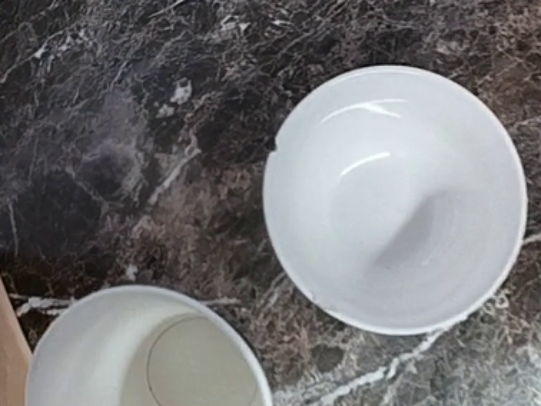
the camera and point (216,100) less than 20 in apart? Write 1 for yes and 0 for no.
1

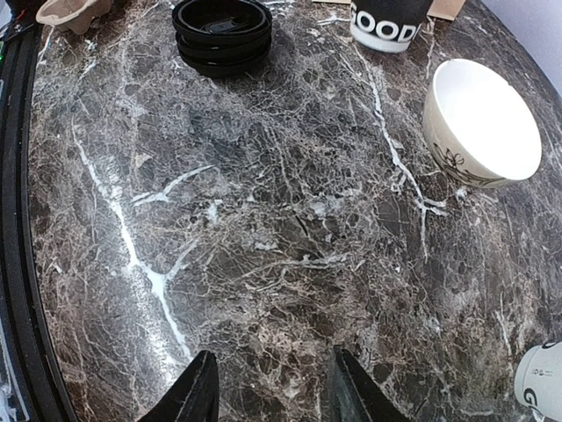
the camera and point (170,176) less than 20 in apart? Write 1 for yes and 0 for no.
1

